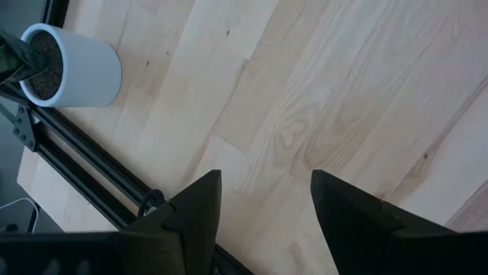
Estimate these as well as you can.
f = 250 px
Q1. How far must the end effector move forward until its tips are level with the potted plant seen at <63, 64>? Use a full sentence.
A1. Ignoring sideways offset, the potted plant seen at <63, 64> is ahead of the fingertips along the gripper's pointing direction by 187 millimeters.

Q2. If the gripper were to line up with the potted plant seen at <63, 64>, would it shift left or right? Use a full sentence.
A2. In the photo, the potted plant seen at <63, 64> is found to the left of the gripper.

